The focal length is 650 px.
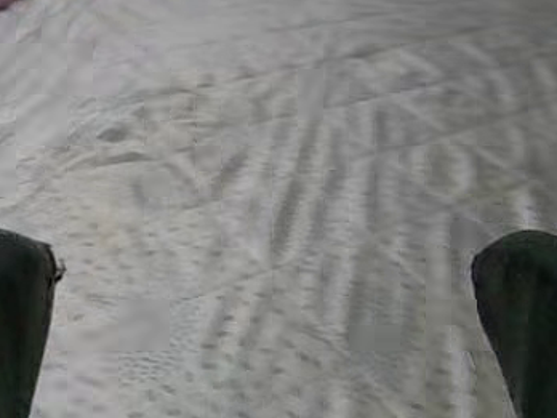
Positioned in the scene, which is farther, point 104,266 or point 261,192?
point 261,192

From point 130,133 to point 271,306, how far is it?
0.857 feet

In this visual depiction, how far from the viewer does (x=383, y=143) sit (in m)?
0.65

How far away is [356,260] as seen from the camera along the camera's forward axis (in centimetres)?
51.2

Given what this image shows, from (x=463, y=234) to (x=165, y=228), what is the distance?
0.24 m

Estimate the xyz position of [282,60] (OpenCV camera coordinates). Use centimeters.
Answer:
(0.3, -17.6, 78.2)

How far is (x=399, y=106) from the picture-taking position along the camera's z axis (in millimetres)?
715

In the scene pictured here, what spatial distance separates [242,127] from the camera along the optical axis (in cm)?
65.4

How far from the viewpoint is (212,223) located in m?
0.53

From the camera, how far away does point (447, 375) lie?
1.413 feet

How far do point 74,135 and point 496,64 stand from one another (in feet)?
1.68

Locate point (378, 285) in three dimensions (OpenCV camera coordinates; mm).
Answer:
(73, 57, 492)

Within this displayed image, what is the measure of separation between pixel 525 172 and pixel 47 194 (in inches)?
17.25

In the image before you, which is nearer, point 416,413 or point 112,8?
point 416,413

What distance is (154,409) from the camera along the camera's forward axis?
0.39 m

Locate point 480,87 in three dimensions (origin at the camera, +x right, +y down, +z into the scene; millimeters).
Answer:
(228, -138, 765)

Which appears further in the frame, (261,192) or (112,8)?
(112,8)

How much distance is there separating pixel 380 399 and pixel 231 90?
0.41 metres

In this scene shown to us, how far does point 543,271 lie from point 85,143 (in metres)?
0.57

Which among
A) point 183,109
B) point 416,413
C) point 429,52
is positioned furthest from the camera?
point 429,52

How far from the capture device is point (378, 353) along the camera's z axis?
1.441 ft

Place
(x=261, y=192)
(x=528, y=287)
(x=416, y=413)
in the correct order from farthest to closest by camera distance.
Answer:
(x=261, y=192), (x=416, y=413), (x=528, y=287)

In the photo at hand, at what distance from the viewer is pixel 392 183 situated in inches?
23.60
